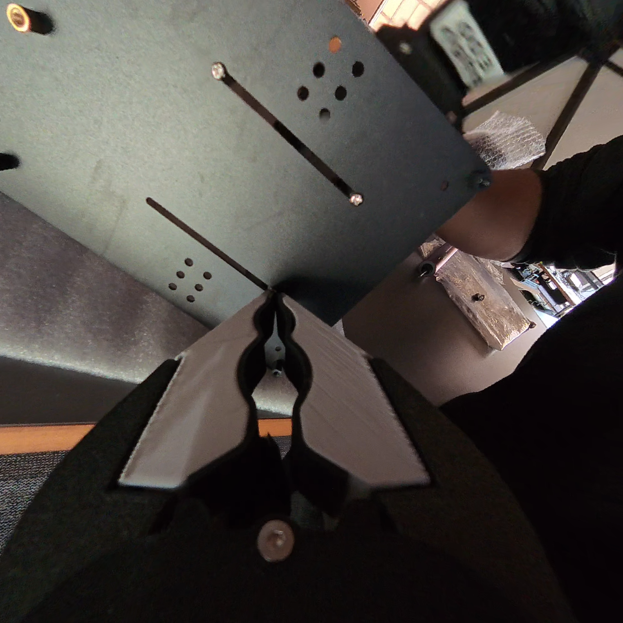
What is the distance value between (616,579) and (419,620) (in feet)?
0.581

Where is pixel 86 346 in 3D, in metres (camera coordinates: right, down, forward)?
(-0.094, 0.014, 0.126)

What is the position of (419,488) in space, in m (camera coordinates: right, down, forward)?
(0.020, 0.034, 0.064)

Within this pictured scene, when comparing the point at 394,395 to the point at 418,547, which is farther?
the point at 394,395

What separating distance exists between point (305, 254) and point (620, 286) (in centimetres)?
23.0

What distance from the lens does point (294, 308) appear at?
0.120m

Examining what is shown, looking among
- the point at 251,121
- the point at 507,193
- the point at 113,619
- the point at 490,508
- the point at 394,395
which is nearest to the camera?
the point at 113,619

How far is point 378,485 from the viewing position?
0.209ft

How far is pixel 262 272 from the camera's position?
6.16 inches

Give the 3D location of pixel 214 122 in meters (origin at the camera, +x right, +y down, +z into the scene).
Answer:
(-0.040, -0.074, 0.130)

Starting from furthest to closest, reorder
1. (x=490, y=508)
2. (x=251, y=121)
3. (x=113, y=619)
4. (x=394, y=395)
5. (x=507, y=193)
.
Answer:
(x=507, y=193)
(x=251, y=121)
(x=394, y=395)
(x=490, y=508)
(x=113, y=619)

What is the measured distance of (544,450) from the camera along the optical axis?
0.680 feet

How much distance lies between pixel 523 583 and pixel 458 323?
362 mm

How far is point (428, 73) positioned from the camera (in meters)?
0.179

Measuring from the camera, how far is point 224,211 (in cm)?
14.5

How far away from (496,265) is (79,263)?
675 millimetres

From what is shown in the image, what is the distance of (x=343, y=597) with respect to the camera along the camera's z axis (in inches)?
1.75

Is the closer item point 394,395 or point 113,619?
point 113,619

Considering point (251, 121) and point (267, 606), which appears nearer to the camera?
point (267, 606)

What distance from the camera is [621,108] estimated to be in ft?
18.283

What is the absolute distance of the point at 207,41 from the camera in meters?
0.119

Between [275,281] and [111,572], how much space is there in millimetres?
127

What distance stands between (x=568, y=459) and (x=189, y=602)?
8.79 inches
